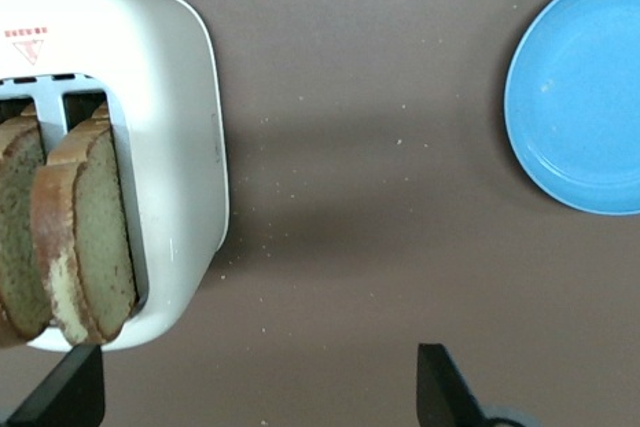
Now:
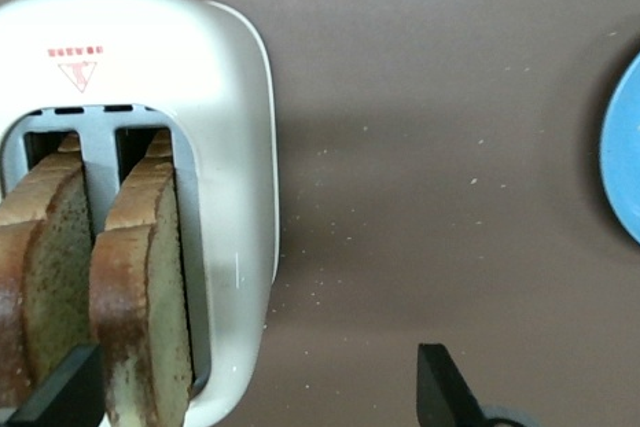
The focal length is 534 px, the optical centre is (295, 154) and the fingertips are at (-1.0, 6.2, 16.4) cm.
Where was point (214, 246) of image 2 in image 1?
[146, 187]
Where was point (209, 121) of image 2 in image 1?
[134, 85]
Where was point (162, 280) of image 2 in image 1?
[95, 207]
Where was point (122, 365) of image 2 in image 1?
[56, 262]
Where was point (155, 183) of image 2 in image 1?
[91, 133]
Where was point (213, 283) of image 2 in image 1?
[146, 217]
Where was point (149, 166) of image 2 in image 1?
[90, 123]
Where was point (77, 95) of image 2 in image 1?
[29, 67]
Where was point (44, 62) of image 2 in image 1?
[2, 41]
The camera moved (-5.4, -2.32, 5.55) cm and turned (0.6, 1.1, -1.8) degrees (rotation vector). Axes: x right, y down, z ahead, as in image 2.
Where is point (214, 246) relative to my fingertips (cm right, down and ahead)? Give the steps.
In image 1: (146, 187)
Lens distortion: small
With the camera's turn undone = (146, 187) rotated by (-0.6, -1.1, 1.8) degrees = (134, 188)
Parallax in x = 134 - 214 = -80 px
Pixels from centre = 134 - 295 = -161 px
Depth = (focal length * move right - pixels from centre * move ahead) / parallax = (534 * (-5.4) - (-161) * 5.55) / (-80) = (-2883.6 - (-893.55)) / (-80) = -1990.05 / (-80) = 24.9 cm
Right of the camera = (x - centre x) * depth / focal length = (214 - 295) * 24.9 / 534 = -3.8 cm
Down from the camera = (y - centre y) * depth / focal length = (246 - 154) * 24.9 / 534 = 4.3 cm
From the fingertips = (right, down, depth) - fingertips = (-3.8, 4.3, 24.9) - (-1.0, 6.2, 16.4) = (-2.8, -1.9, 8.5) cm
Would closing now pinch that exact spot? no
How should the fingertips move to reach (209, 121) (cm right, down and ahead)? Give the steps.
In image 1: (134, 85)
Lens distortion: small
With the camera's turn undone = (134, 85) rotated by (-0.6, -1.1, 1.8) degrees = (125, 85)
Parallax in x = 125 - 209 = -84 px
Pixels from centre = 125 - 295 = -170 px
Depth = (focal length * move right - pixels from centre * move ahead) / parallax = (534 * (-5.4) - (-170) * 5.55) / (-84) = (-2883.6 - (-943.5)) / (-84) = -1940.1 / (-84) = 23.1 cm
Right of the camera = (x - centre x) * depth / focal length = (209 - 295) * 23.1 / 534 = -3.7 cm
Down from the camera = (y - centre y) * depth / focal length = (121 - 154) * 23.1 / 534 = -1.4 cm
From the fingertips = (right, down, depth) - fingertips = (-3.7, -1.4, 23.1) - (-1.0, 6.2, 16.4) = (-2.7, -7.6, 6.7) cm
Would closing now pinch that exact spot? no
